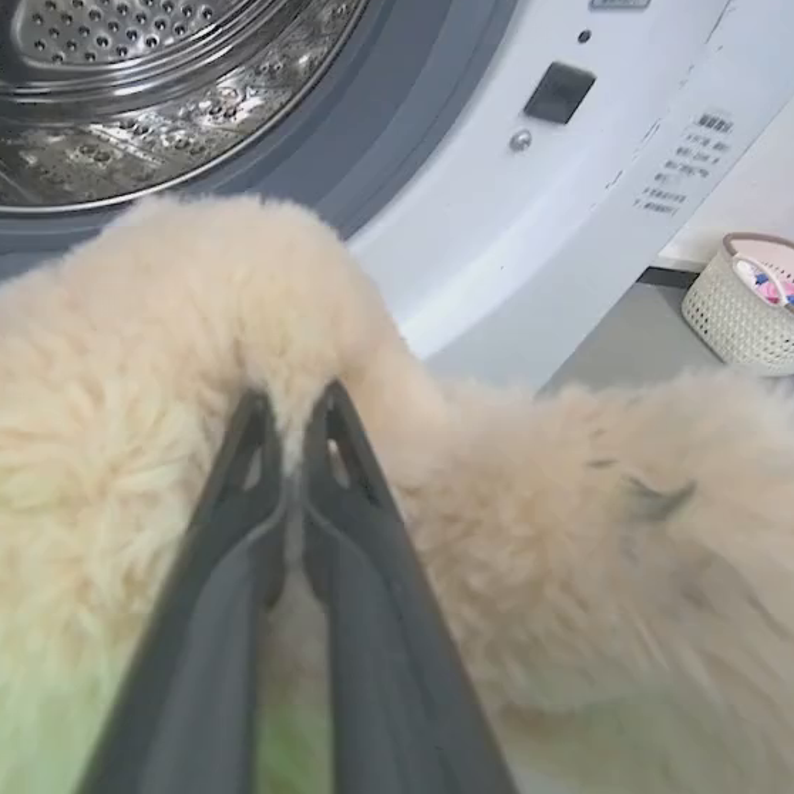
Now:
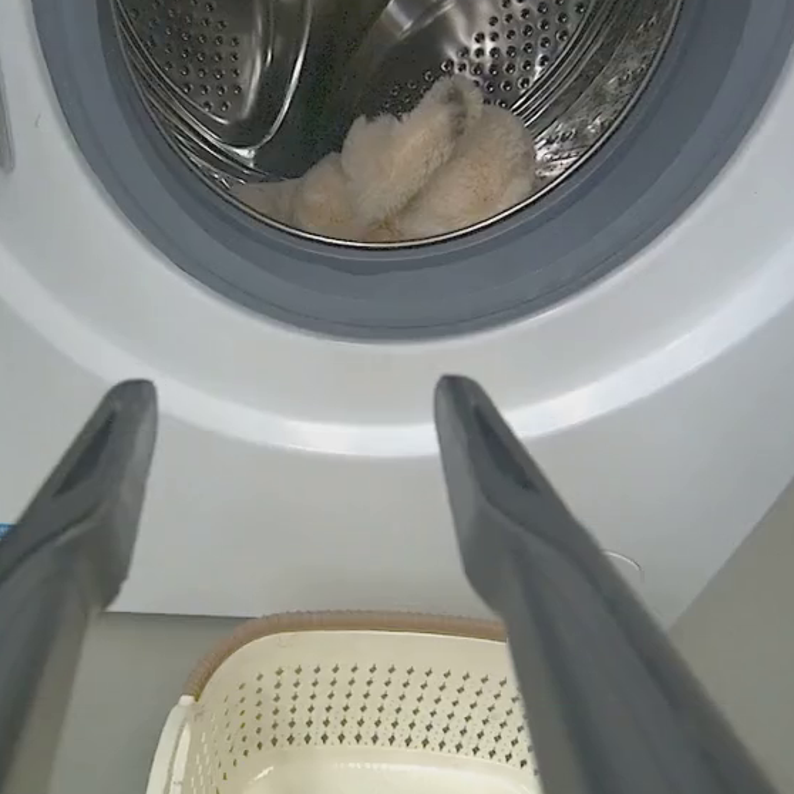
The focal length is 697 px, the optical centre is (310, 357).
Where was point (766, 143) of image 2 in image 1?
[466, 147]
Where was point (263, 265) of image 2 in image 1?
out of view
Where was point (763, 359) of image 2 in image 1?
[445, 377]
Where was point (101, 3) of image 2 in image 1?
out of view
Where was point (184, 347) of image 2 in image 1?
out of view
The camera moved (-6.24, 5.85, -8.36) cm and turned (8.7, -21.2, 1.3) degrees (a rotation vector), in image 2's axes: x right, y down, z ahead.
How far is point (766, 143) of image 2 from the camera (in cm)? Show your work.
Same point in image 1: (466, 147)
Lens distortion: too large to triangulate
Estimated depth ≈ 33.6 cm
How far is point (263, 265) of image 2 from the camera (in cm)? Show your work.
Same point in image 1: out of view, so can't triangulate
Estimated depth ≈ 39.7 cm
